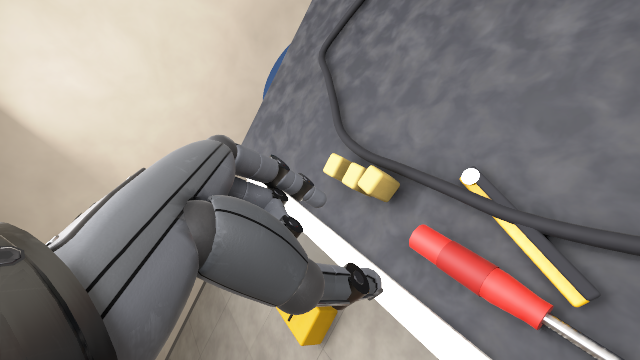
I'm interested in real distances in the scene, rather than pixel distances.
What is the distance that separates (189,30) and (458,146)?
6.394 ft

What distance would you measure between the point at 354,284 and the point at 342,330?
1446mm

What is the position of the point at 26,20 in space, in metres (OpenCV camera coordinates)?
(-1.429, -0.776, 1.409)

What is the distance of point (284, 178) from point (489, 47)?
37.4cm

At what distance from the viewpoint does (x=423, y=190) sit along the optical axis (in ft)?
1.259

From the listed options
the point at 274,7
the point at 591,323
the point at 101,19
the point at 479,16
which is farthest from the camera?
the point at 274,7

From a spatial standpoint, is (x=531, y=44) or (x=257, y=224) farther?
(x=531, y=44)

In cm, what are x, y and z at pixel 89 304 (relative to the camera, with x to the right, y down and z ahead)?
(-3.7, 2.0, 4.6)

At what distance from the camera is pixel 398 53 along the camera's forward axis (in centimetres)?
49.4

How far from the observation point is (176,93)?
187.7 centimetres

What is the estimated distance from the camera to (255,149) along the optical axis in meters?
0.749

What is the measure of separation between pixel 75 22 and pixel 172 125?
68.6 centimetres

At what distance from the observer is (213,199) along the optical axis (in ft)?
0.267

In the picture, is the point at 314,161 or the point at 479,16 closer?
the point at 479,16

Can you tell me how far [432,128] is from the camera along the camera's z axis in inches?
15.87

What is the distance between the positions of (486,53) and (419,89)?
0.094 m

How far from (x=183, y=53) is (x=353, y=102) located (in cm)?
171.0

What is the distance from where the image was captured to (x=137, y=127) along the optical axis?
1822 millimetres

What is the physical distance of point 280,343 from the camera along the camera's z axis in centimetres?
164.0

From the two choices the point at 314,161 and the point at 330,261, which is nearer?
the point at 314,161

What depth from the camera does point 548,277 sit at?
0.263m

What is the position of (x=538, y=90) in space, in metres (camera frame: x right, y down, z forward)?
(0.244, -0.100, 0.324)

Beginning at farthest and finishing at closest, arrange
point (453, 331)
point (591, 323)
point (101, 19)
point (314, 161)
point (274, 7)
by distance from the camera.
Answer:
point (274, 7), point (101, 19), point (314, 161), point (453, 331), point (591, 323)
